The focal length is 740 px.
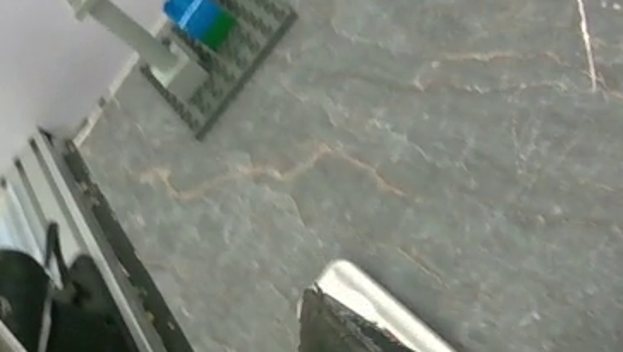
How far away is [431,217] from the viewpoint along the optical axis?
0.466m

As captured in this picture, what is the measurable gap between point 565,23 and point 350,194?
157 mm

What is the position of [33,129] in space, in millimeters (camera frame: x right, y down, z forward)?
(-308, -53, 786)

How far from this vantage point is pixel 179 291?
565 mm

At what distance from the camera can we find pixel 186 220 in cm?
59.0

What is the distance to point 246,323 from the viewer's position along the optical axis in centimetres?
51.4

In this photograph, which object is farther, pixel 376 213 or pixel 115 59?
pixel 115 59

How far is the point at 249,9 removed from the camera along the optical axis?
2.081 feet

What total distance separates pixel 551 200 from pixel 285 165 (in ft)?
0.625

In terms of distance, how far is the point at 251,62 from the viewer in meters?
0.609

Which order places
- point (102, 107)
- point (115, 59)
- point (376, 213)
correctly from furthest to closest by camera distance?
point (115, 59), point (102, 107), point (376, 213)

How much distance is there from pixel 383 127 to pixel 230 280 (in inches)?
5.92

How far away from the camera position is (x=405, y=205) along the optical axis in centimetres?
48.0

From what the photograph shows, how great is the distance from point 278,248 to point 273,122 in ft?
0.343

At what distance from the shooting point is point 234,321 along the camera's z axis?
1.708 ft

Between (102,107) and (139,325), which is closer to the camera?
(139,325)

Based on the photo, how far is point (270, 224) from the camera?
537 mm

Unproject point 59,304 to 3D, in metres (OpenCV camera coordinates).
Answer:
(-0.193, 0.099, 0.543)

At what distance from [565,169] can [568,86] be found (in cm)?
5.0

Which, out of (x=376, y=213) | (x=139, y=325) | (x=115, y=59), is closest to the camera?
(x=376, y=213)

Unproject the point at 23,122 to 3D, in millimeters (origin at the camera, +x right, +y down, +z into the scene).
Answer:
(-315, -60, 775)

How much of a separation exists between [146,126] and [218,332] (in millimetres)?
232
